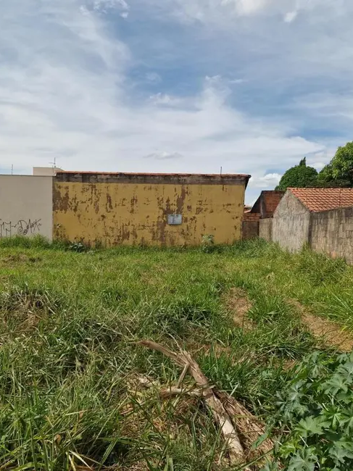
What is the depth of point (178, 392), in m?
2.166
